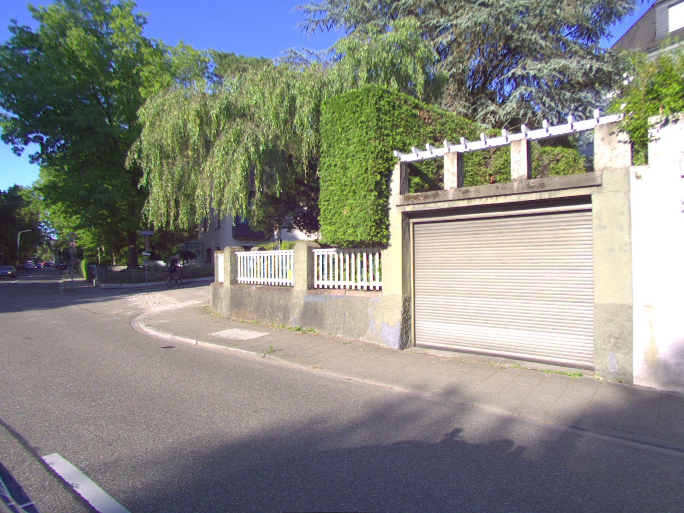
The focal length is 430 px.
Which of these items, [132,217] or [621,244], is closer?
[621,244]

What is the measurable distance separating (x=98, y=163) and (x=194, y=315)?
1973 cm

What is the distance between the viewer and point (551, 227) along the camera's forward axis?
20.8ft

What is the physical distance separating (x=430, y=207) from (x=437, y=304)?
163cm

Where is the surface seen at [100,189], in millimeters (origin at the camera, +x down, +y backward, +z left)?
(-3620, -23267, 13384)

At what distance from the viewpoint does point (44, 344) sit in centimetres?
850

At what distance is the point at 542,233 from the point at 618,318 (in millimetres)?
1530

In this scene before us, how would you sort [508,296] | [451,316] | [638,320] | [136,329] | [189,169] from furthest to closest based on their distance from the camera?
1. [189,169]
2. [136,329]
3. [451,316]
4. [508,296]
5. [638,320]

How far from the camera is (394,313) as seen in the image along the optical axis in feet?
24.8

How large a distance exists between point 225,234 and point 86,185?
9265 millimetres

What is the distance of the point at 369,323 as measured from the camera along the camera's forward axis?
7872 mm

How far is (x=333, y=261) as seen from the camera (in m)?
8.96

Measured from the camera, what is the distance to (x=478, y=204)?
22.1ft

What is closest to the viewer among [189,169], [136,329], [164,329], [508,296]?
[508,296]

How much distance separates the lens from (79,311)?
14728mm

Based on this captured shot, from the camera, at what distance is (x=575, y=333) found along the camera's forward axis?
615 cm

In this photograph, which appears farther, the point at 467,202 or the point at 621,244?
the point at 467,202

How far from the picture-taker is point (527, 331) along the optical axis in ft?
21.6

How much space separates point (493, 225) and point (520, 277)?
2.96 feet

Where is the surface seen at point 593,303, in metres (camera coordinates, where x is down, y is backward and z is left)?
(0.63, -6.02, -3.48)

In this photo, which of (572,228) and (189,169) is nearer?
(572,228)

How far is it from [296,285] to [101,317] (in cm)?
741

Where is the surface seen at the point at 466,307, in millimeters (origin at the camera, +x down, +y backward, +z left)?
(818, -7166, -2074)
